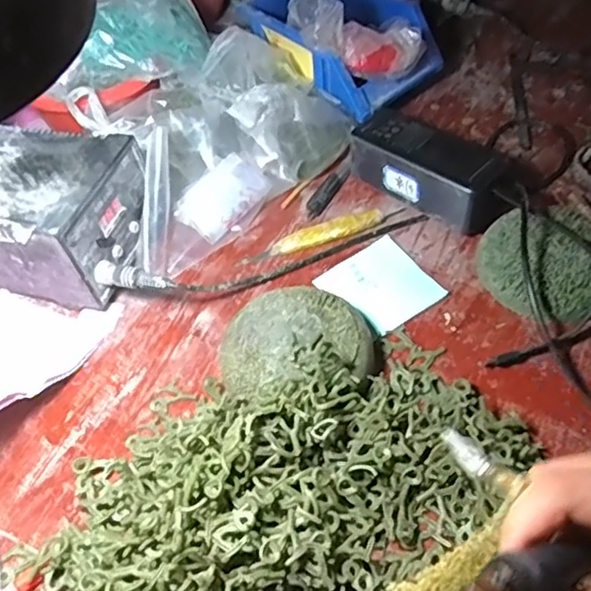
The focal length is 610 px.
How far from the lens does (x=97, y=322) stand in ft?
1.604

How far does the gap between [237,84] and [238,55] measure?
3.3 centimetres

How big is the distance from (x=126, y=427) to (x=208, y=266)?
153mm

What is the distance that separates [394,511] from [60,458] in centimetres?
22.8

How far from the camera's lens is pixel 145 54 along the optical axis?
55.8 cm

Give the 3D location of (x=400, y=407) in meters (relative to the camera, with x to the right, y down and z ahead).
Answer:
(0.068, 0.073, 0.396)

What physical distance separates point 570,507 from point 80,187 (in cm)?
37.5

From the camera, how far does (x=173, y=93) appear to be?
1.870ft

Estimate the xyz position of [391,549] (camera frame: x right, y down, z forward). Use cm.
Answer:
(5.7, 15.2, 36.0)

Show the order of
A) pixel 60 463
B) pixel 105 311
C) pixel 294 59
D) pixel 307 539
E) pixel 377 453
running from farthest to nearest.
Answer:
pixel 294 59 → pixel 105 311 → pixel 60 463 → pixel 377 453 → pixel 307 539

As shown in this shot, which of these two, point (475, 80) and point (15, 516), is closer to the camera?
point (15, 516)

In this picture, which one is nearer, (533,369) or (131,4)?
(533,369)

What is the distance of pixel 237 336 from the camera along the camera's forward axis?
428mm

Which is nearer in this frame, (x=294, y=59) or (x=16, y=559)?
(x=16, y=559)

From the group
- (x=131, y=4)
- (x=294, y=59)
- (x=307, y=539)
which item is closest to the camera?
(x=307, y=539)

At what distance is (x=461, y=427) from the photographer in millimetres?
391

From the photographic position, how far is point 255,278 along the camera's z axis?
489 millimetres

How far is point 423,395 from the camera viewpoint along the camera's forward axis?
416mm

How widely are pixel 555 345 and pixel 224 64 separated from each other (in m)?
0.387

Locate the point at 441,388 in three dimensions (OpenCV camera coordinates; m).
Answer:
(0.101, 0.065, 0.422)

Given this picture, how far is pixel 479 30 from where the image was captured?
70.5cm

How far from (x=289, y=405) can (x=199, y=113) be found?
30.9 centimetres

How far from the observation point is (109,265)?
1.543ft
